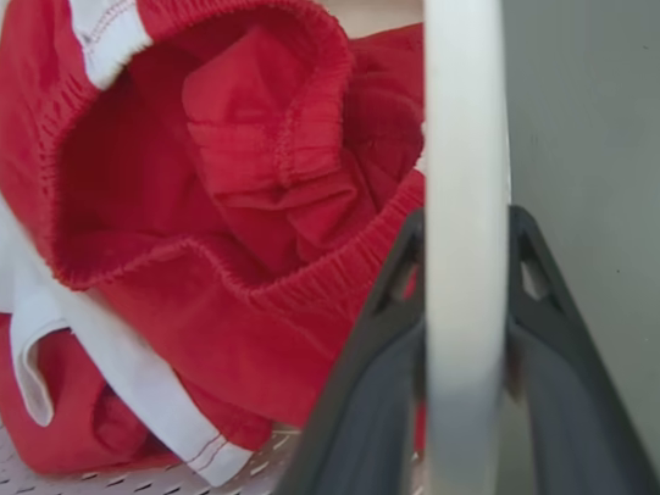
Depth reading at the surface at <355, 160> in centimetres? Return JSON. -> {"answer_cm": 19.8}
Next, the distance between the surface at <87, 272> and the surface at <304, 261>. In centimetres, please. Return JSON. -> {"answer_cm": 6.4}
For the log: distance between the surface at <355, 160> and the surface at <177, 309> in centimetres? Return JSON. -> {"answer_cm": 7.8}
What is the distance between the camera and the surface at <43, 21> in centimetres? Return JSON. -> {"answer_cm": 19.0}
Tell me how far into the scene the surface at <206, 50> sits, measured from the camera. In centimetres, please. Return JSON. -> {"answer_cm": 19.3}
